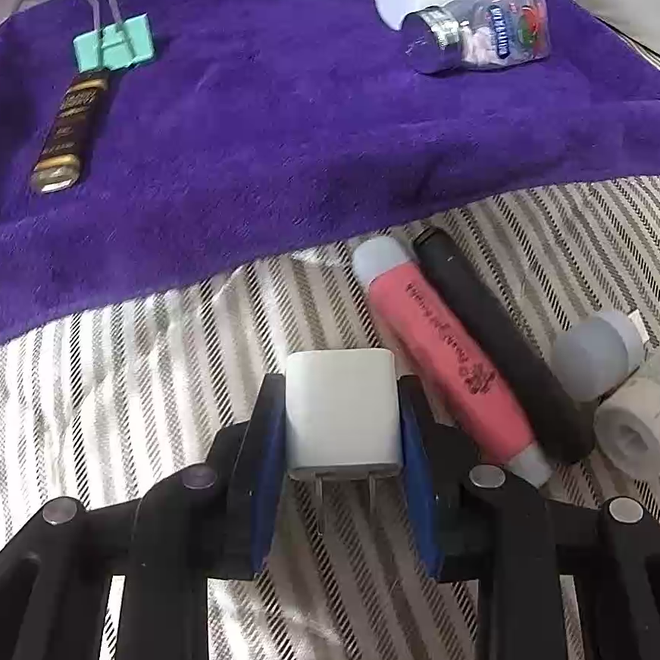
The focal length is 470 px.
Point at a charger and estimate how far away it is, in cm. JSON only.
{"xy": [342, 411], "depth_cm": 10.0}
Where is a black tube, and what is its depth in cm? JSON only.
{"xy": [499, 342], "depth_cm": 12.0}
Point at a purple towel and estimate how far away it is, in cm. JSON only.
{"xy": [272, 138], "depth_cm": 17.9}
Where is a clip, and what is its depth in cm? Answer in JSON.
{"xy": [114, 43], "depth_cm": 20.4}
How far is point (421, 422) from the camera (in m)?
0.095
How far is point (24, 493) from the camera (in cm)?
10.5
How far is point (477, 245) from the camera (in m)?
0.157
